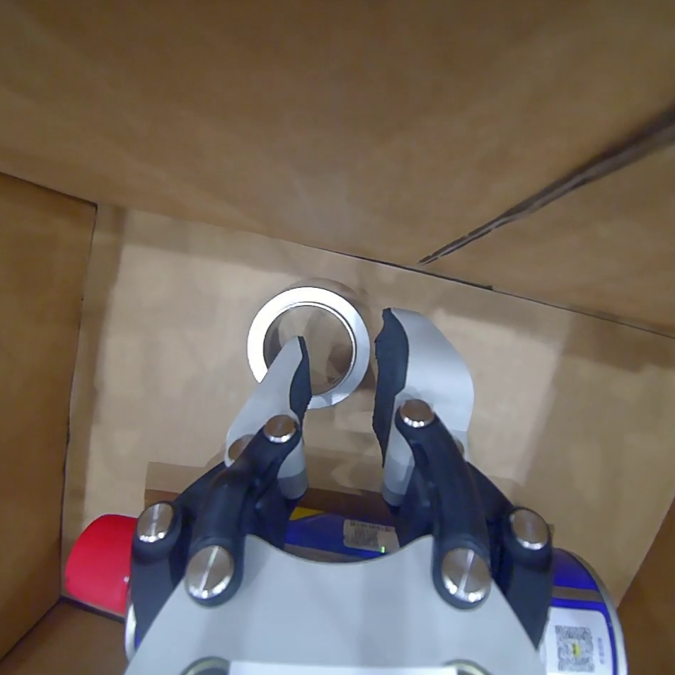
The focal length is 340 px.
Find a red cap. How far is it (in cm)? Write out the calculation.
Pixel: (95, 564)
Endpoints: (93, 607), (104, 515)
Apparent size = √((104 − 93)² + (607 − 515)²) = 93 px
Actual size ≈ 3.3 cm
Distance = focal length × actual size / apparent size = 340 × 3.3 / 93 = 12.1 cm
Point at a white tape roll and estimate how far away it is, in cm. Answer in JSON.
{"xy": [279, 310], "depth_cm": 13.6}
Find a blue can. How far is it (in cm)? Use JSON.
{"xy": [581, 616], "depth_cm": 10.1}
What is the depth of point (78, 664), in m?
0.14
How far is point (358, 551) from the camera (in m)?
0.11
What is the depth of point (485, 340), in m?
0.14
